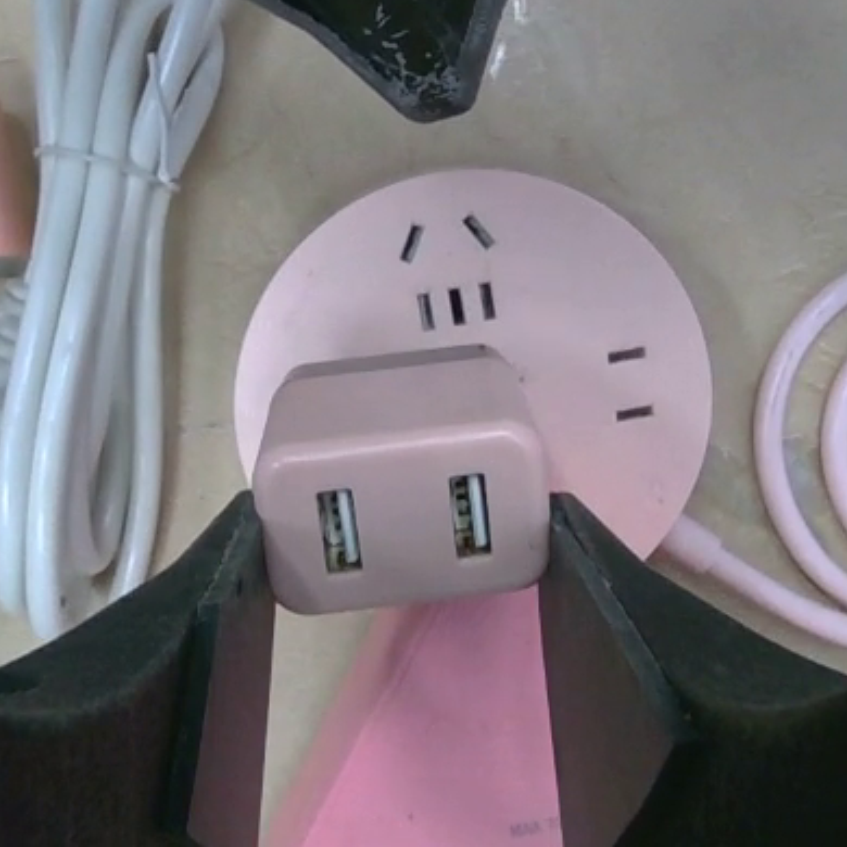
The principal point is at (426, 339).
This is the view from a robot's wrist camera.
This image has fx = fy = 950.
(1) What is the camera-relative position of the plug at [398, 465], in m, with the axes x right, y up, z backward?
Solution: (-0.004, -0.017, -0.126)
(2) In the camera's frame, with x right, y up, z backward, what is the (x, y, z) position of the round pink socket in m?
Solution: (0.010, 0.017, -0.191)
